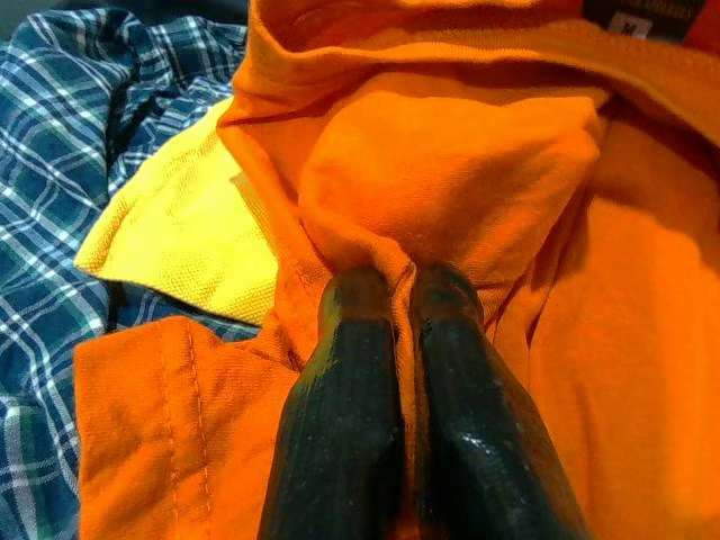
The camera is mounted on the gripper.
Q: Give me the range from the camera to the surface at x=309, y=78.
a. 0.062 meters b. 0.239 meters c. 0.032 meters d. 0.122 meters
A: d
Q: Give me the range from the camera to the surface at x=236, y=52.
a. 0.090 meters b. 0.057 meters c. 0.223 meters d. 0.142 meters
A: c
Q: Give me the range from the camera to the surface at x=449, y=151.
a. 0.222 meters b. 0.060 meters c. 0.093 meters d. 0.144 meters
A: c
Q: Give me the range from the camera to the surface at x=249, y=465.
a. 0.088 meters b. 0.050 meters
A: a
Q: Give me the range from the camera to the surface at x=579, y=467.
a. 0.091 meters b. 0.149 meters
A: a
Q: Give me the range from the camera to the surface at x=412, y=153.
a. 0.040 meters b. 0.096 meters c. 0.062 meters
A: b
